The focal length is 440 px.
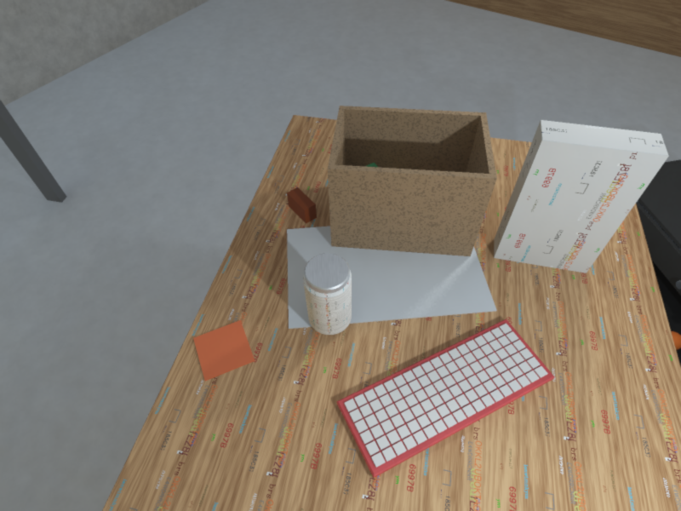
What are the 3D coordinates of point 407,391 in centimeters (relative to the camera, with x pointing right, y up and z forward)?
(11.4, -23.1, 75.4)

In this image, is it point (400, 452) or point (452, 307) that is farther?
point (452, 307)

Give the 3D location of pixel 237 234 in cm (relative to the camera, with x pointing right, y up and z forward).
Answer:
(-23.2, 4.7, 100.4)

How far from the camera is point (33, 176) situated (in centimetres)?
213.6

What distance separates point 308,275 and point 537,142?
0.441 metres

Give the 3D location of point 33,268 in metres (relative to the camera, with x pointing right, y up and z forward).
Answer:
(-1.381, -0.059, 1.997)

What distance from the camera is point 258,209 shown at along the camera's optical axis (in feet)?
3.450

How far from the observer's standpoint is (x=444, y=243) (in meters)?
0.925

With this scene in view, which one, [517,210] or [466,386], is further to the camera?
[517,210]

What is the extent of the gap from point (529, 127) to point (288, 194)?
2.075 metres

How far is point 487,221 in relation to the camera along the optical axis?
1.017 m

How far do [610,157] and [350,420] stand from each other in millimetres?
595

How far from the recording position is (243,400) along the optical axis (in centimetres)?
76.6

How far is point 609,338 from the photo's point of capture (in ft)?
2.715

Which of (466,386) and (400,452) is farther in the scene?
(466,386)

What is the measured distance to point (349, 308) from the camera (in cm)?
80.4

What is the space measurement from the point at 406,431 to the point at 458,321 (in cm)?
24.3

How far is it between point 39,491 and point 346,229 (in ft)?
4.500

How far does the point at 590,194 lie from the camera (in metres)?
0.769

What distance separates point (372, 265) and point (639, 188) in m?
0.493

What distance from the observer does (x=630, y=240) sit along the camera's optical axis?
3.195 feet
